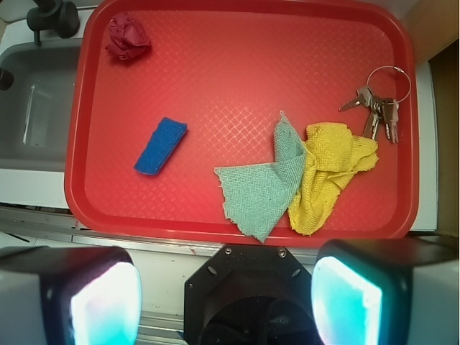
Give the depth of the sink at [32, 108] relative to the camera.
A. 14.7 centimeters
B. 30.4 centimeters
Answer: B
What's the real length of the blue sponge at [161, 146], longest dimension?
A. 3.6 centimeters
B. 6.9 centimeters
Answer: B
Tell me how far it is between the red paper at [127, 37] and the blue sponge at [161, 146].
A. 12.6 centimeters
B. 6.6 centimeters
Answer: A
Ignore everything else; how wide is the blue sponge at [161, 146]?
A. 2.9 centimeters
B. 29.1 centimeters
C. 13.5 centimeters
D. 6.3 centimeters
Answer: A
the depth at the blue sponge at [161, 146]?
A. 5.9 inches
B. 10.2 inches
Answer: B
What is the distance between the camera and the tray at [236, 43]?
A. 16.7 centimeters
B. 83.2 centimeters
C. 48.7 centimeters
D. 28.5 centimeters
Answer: D
